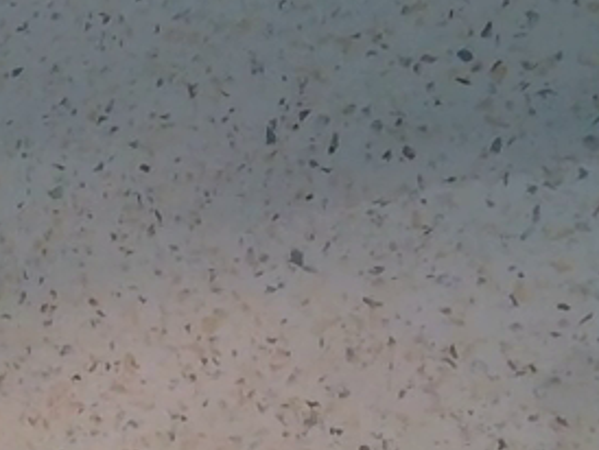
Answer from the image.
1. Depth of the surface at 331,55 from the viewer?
Maybe 0.213 m.
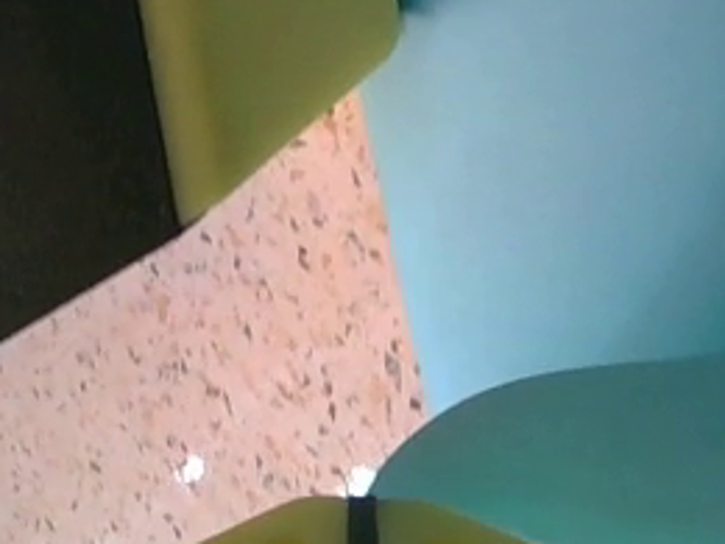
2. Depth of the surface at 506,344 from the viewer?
Maybe 0.143 m.
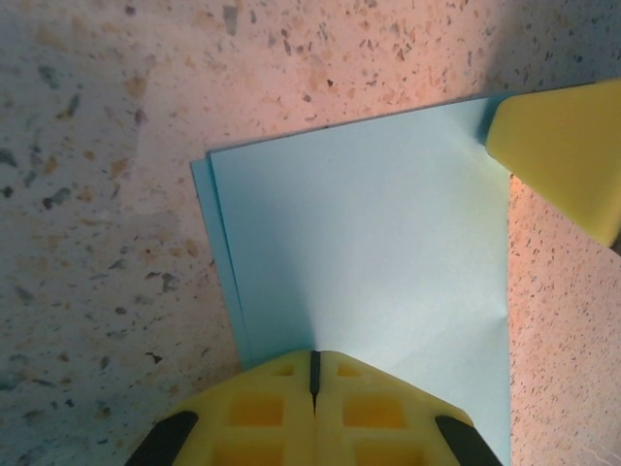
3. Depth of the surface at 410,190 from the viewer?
Maybe 0.098 m.
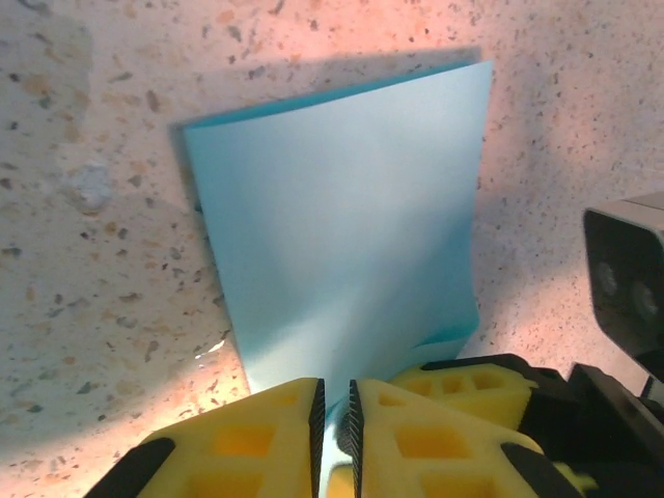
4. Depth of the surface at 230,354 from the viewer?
Maybe 0.102 m.
